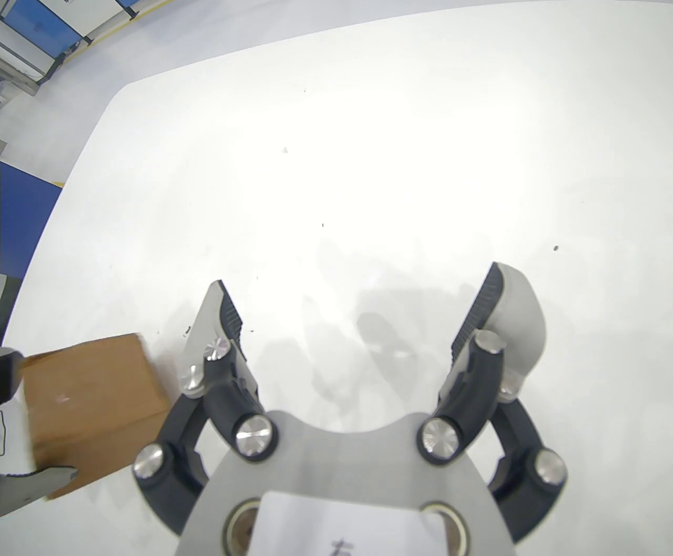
Query: is the camera less than 410 millimeters away from pixel x=418, y=323
Return a boolean.
Result: True
Query: For this photo, is pixel x=262, y=204 or the carton at x=90, y=399 closer to the camera?
Result: The carton at x=90, y=399.
Query: distance camera pixel x=137, y=137
Measure in millimetres.
Result: 398 millimeters.
